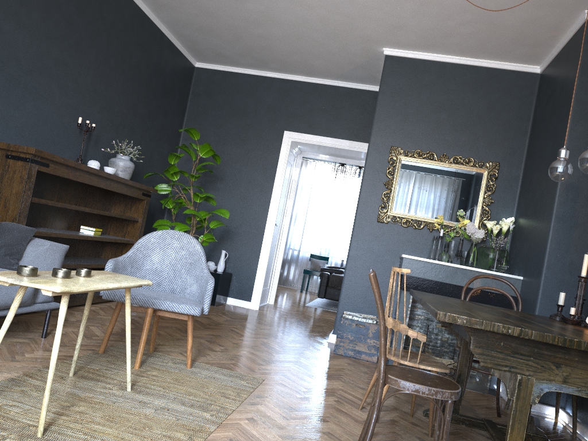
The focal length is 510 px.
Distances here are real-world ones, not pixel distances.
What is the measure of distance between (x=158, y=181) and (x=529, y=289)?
434 centimetres

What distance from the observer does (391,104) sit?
16.8 feet

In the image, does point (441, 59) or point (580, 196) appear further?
point (441, 59)

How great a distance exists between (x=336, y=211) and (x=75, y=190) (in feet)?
22.5

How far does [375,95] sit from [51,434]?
539 centimetres

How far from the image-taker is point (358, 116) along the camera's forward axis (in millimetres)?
6321

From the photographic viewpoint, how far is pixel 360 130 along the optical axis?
6.30 meters

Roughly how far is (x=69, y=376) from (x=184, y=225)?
2.89 meters

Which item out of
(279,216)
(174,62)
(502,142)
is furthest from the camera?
(279,216)

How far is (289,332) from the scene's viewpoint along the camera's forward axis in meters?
5.16

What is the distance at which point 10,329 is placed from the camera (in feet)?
10.5

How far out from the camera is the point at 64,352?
9.62ft

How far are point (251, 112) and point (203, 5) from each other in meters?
1.76

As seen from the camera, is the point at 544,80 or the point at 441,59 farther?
the point at 441,59

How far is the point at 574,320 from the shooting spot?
276cm

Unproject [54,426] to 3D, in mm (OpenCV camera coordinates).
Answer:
(-911, 753, 1939)

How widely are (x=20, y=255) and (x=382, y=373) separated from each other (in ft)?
7.23

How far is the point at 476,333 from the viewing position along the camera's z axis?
1908 millimetres

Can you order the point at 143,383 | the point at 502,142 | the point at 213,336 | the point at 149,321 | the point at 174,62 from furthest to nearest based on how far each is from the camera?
the point at 174,62
the point at 502,142
the point at 213,336
the point at 149,321
the point at 143,383

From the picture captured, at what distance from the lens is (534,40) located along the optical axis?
4.40 m

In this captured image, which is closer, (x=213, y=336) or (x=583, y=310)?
(x=583, y=310)

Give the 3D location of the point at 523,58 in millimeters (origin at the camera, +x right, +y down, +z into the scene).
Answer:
(2155, -1596, 4771)

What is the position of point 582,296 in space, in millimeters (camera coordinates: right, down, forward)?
(1653, 386, 2917)
